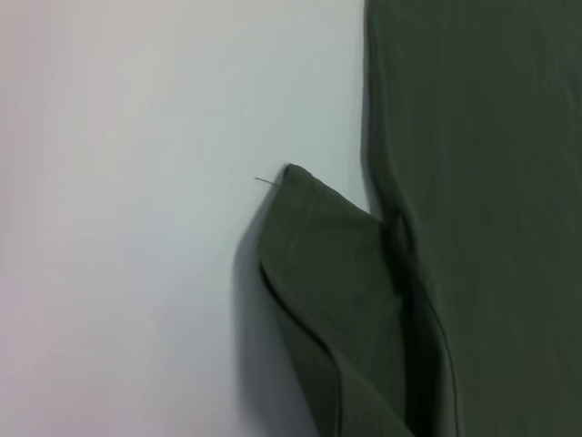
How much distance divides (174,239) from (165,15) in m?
0.103

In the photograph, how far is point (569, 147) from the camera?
0.453 m

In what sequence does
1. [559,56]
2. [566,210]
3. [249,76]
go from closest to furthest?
1. [249,76]
2. [566,210]
3. [559,56]

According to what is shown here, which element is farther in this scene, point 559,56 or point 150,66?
point 559,56

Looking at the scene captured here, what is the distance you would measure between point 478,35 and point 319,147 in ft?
0.730

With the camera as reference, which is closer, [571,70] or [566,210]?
[566,210]

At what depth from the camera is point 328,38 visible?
316 mm

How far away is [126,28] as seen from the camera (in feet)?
0.766

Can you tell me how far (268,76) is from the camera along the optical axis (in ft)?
0.905

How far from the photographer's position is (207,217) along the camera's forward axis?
23.3cm

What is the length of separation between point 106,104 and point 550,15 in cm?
47.4

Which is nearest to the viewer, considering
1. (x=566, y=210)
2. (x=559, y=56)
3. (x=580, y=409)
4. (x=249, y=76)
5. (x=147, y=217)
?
(x=147, y=217)

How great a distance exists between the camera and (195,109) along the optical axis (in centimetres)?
24.3

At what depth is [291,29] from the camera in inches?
11.71

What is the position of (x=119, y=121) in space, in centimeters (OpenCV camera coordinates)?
(-6.5, -4.0, 22.0)

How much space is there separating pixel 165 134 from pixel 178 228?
0.040 metres

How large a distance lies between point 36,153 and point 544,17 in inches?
19.25

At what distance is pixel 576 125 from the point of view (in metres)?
0.476

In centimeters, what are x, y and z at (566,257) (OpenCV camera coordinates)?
(19.5, 2.4, 38.7)

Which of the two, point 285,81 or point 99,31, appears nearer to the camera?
point 99,31

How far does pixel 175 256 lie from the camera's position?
21.9 cm

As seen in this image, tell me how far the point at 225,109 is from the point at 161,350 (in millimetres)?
111

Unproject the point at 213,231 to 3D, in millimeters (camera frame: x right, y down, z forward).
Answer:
(-30, 4, 233)
